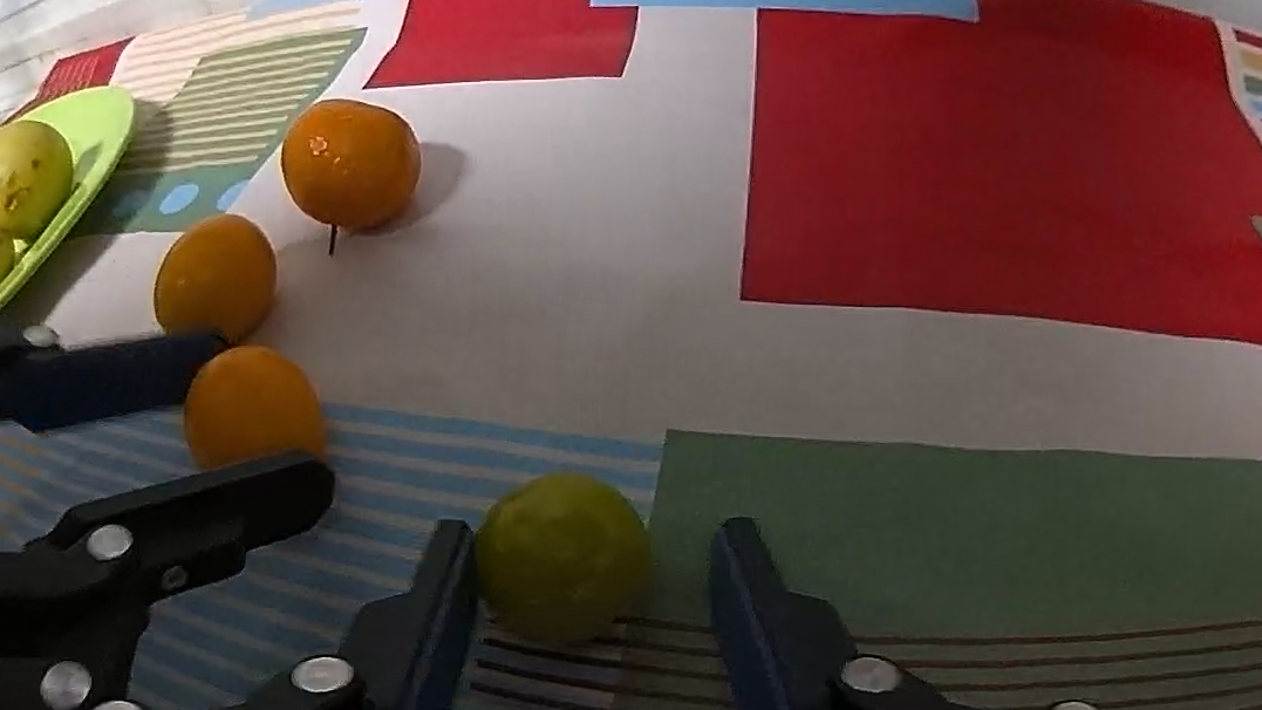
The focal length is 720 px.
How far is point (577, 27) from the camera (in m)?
0.260
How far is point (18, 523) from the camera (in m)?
0.145
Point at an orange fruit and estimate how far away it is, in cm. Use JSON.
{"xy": [247, 402], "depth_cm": 13.1}
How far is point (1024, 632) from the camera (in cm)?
10.5
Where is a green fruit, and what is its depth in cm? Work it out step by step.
Location: (560, 550)
Edge pixels: (477, 558), (650, 558)
Apparent span = 650 - 477 = 173 px
True span ≈ 2.8 cm
Depth = focal length * true span / apparent span = 720 * 2.8 / 173 = 11.7 cm
